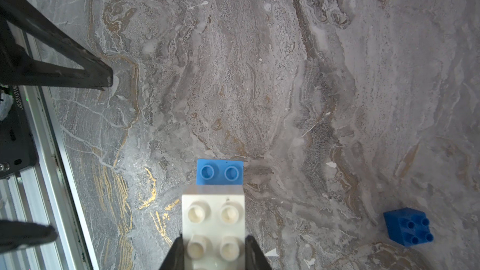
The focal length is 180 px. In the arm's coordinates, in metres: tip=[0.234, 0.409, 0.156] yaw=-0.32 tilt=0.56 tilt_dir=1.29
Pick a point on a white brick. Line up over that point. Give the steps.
White brick: pixel (213, 206)
Going straight down, the gripper lands at: (216, 247)
Error right in the picture ≈ -0.002 m
Error up in the picture ≈ 0.022 m
Picture right, in the arm's axes = (cos(yaw), sin(yaw)) = (cos(-0.32), sin(-0.32)) = (0.949, -0.315)
Picture up, in the arm's axes = (-sin(yaw), cos(yaw)) = (0.315, 0.949)
Move = error right × picture right + error up × picture up = -0.002 × (0.949, -0.315) + 0.022 × (0.315, 0.949) = (0.005, 0.022) m
Target = tip + move = (0.234, 0.409) + (0.005, 0.022) = (0.239, 0.431) m
Distance to move = √(0.005² + 0.022²) = 0.023 m
Lined up to begin with (within 0.02 m)? 0.023 ≥ 0.02, so no
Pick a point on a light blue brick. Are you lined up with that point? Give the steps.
Light blue brick: pixel (219, 171)
Going straight down, the gripper lands at: (216, 247)
Error right in the picture ≈ 0.000 m
Error up in the picture ≈ 0.037 m
Picture right, in the arm's axes = (cos(yaw), sin(yaw)) = (cos(-0.32), sin(-0.32)) = (0.949, -0.315)
Picture up, in the arm's axes = (-sin(yaw), cos(yaw)) = (0.315, 0.949)
Move = error right × picture right + error up × picture up = 0.000 × (0.949, -0.315) + 0.037 × (0.315, 0.949) = (0.012, 0.035) m
Target = tip + move = (0.234, 0.409) + (0.012, 0.035) = (0.246, 0.444) m
Distance to move = √(0.012² + 0.035²) = 0.037 m
Lined up (within 0.02 m)? 0.037 ≥ 0.02, so no
